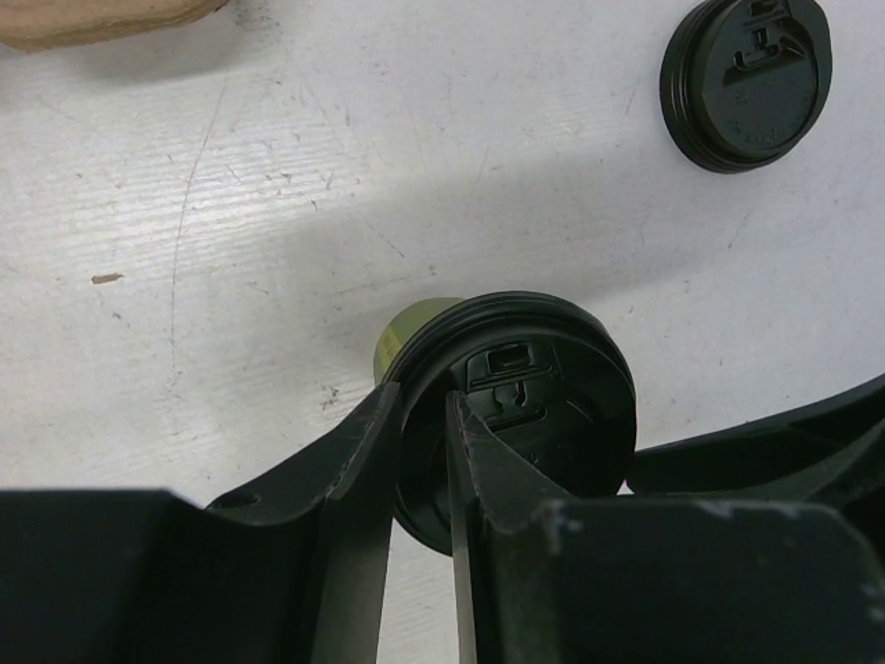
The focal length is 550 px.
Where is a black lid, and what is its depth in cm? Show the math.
Pixel: (748, 62)
Opposite edges: (660, 86), (828, 86)
Apparent size = 828 − 660 = 168 px
True size ≈ 8.9 cm
Distance = focal length × true size ÷ apparent size = 550 × 8.9 ÷ 168 = 29.1 cm
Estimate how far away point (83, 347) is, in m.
0.240
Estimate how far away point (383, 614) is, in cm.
30.2
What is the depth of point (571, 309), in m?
0.169
